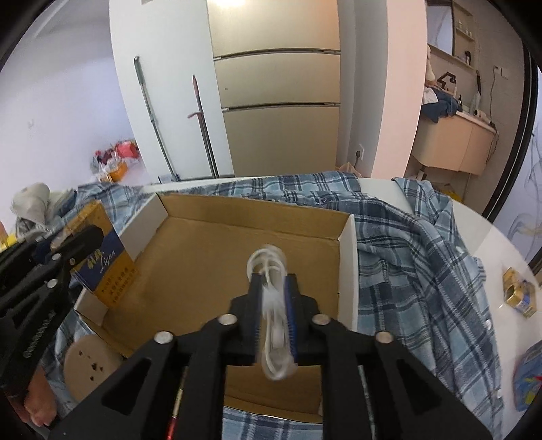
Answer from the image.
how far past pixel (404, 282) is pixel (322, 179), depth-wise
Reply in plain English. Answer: By about 13.7 cm.
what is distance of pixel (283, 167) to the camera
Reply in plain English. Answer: The camera is 99.4 cm from pixel (283, 167).
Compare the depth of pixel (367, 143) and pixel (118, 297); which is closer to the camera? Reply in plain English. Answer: The nearer one is pixel (118, 297).
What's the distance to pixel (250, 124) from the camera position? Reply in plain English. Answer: The depth is 83.7 cm.
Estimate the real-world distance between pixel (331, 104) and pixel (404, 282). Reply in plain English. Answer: roughly 83.6 cm
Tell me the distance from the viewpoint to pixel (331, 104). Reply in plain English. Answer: 75.9 cm.
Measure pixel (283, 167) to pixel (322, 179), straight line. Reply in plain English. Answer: About 72.0 cm apart.
